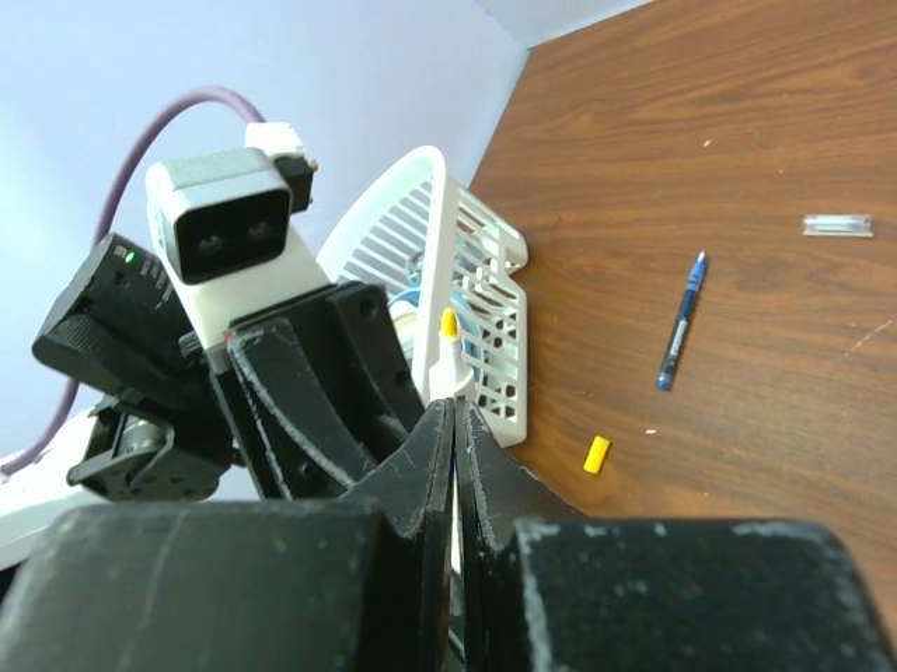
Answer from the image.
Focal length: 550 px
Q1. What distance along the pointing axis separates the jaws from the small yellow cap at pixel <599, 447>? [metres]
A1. Estimated 0.149 m.

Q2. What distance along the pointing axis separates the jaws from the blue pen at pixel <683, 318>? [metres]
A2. Estimated 0.220 m.

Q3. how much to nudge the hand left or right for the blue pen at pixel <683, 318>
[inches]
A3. For the blue pen at pixel <683, 318>: 7.2 in right.

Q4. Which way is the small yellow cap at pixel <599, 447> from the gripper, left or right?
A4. Right, that's it.

